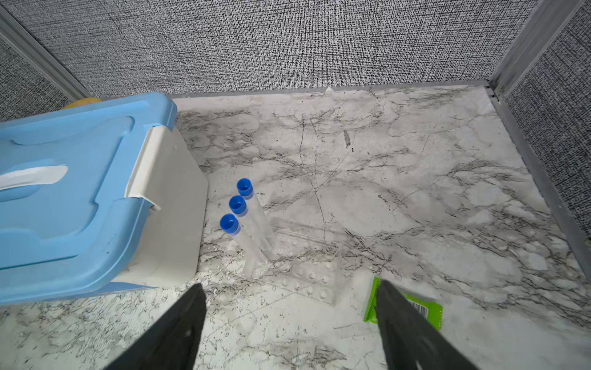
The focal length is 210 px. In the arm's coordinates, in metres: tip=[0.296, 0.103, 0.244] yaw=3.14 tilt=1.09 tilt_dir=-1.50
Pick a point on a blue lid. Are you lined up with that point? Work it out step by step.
Blue lid: at (72, 224)
Spot straight below the gripper: (310, 321)
Offset right in the picture ≈ -0.219 m
Offset up in the picture ≈ 0.071 m
Picture right, in the arm's axes = (cos(yaw), sin(yaw)) = (cos(3.14), sin(3.14)) = (-1.000, 0.002)
Picture up, in the arm's axes = (-sin(yaw), cos(yaw)) = (-0.002, -1.000)
Move = offset right × picture right + offset up × picture up = -0.219 × (-1.000, 0.002) + 0.071 × (-0.002, -1.000) = (0.219, -0.071) m
New position = tip + move = (0.296, 0.103) + (0.219, -0.071) = (0.515, 0.032) m
Distance to move = √(0.219² + (-0.071)²) = 0.230 m
Lined up (within 0.02 m)? 0.230 ≥ 0.02, so no
